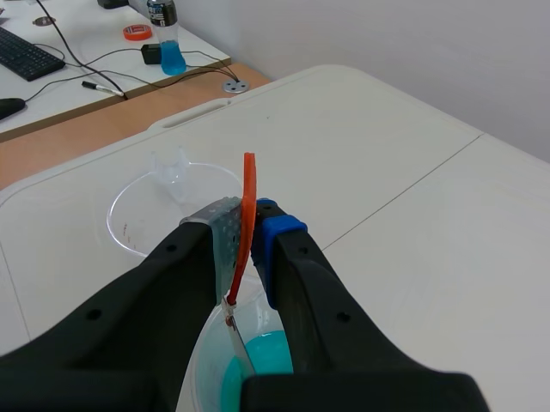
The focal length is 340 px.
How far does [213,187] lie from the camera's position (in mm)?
370

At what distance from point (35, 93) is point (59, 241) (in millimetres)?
782

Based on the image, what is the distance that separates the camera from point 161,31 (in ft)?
2.92

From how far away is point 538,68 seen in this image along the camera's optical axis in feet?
1.58

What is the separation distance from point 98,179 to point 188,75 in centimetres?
70.4

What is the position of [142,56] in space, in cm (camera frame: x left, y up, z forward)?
(42.7, 45.9, 103.5)

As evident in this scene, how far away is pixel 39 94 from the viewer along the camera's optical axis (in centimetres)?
87.5

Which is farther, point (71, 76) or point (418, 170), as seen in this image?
point (71, 76)

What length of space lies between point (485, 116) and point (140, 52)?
98.5 cm

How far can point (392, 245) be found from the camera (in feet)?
1.06

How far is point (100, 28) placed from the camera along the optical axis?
1.18 meters

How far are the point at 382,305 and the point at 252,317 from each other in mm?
124

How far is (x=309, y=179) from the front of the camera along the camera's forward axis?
15.07 inches

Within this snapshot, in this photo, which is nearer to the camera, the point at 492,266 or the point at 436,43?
the point at 492,266

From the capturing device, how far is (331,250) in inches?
12.53

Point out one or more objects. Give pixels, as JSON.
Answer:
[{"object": "empty clear beaker", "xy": [153, 204]}]

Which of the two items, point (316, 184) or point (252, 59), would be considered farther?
point (252, 59)

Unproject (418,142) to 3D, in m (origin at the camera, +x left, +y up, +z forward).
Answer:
(-0.179, 0.080, 0.432)
